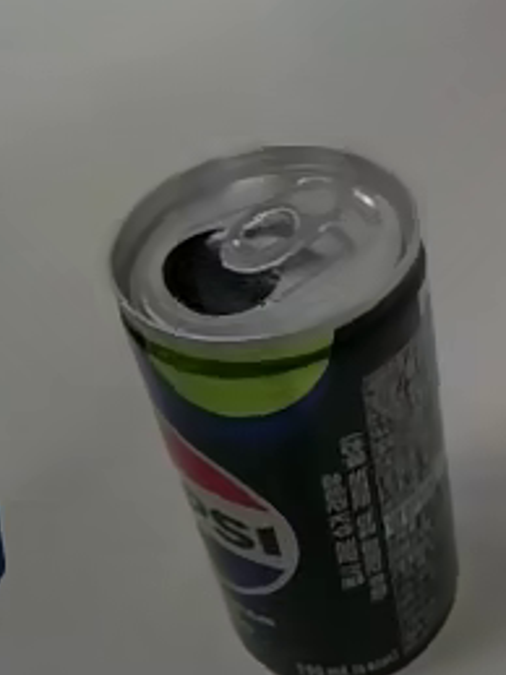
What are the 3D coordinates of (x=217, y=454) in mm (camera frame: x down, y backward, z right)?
(18, -168, -5)

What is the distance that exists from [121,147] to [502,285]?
0.17 meters

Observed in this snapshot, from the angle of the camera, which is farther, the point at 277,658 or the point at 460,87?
the point at 460,87

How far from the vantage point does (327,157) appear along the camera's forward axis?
0.18m

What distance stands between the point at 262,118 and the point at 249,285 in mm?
245

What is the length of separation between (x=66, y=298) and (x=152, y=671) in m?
0.14

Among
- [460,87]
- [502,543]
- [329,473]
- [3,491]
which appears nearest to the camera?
[329,473]

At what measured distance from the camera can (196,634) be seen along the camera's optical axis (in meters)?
0.24

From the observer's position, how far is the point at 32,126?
1.378 feet

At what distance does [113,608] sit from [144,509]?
0.03m

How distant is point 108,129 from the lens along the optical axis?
408 mm

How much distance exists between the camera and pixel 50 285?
0.34m

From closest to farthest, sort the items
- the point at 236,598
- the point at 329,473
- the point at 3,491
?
the point at 329,473, the point at 236,598, the point at 3,491

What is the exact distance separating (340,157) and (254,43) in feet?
0.93

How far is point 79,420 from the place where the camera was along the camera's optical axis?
29.3 centimetres

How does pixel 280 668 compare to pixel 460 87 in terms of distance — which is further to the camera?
pixel 460 87

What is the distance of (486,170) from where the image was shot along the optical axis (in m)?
0.34

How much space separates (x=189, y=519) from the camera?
26.0 cm

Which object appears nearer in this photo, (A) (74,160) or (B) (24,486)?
(B) (24,486)

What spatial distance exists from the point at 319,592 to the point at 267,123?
236 millimetres

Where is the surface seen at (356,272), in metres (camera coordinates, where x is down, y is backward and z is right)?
(-0.010, -0.157, 0.016)

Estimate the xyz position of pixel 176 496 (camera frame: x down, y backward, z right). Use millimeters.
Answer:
(39, -266, -19)

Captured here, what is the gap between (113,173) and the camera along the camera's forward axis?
0.38 meters
